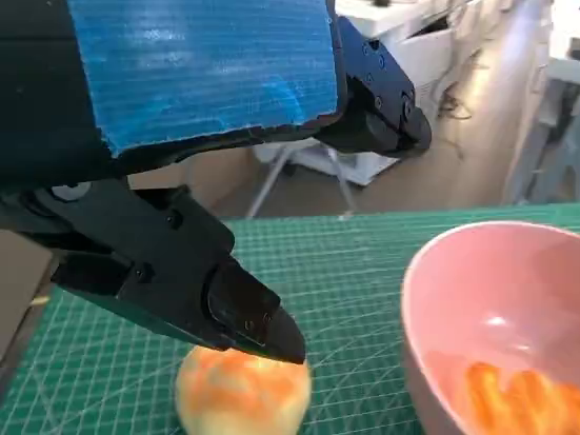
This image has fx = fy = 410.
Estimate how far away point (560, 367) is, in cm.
29.0
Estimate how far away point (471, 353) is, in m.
0.28
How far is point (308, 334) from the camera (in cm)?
31.1
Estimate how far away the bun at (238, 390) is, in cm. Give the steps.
True size: about 7.5 cm
Edges: (175, 390), (311, 390)
Size in pixels = 311 - 175 = 136 px
Depth = focal length * true size / size in pixels = 410 * 7.5 / 136 = 22.6 cm
